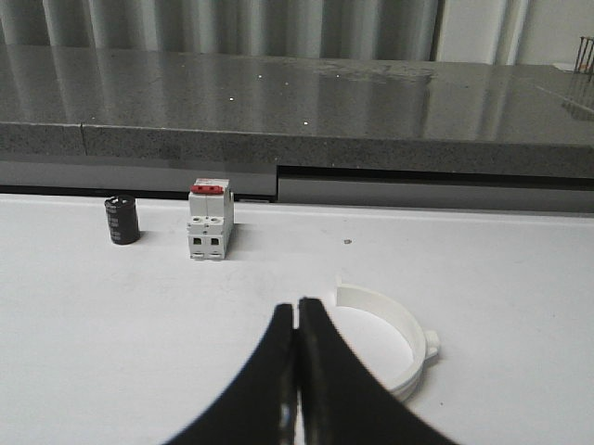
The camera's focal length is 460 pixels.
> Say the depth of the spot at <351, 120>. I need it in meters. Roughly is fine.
Approximately 0.60 meters.
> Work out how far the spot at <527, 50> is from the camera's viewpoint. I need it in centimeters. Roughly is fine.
I'd say 106 centimeters.
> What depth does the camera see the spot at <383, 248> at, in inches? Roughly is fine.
The depth is 20 inches.
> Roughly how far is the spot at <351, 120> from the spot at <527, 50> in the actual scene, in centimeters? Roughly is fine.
Around 69 centimeters.
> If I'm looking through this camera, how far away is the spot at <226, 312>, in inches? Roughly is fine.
Close to 16 inches.
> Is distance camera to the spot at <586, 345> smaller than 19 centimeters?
no
